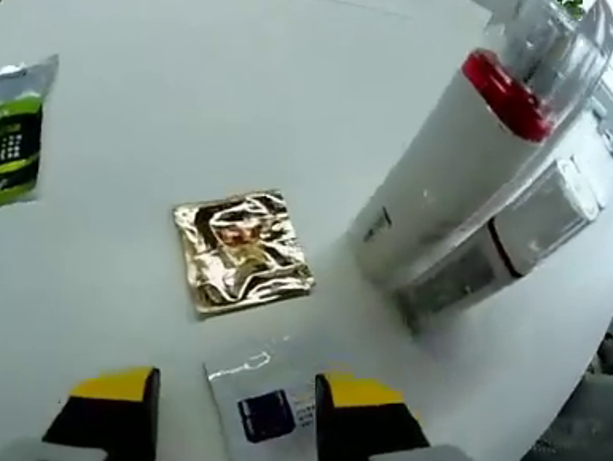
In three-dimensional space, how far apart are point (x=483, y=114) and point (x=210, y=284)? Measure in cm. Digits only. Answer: 14.2
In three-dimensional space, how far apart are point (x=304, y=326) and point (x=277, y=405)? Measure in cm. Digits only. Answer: 4.3
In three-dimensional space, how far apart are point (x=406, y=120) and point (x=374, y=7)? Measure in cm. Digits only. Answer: 33.7
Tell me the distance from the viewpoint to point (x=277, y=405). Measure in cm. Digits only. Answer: 14.3
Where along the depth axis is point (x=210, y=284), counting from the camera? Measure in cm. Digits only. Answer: 16.0
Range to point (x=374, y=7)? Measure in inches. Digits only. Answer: 19.0
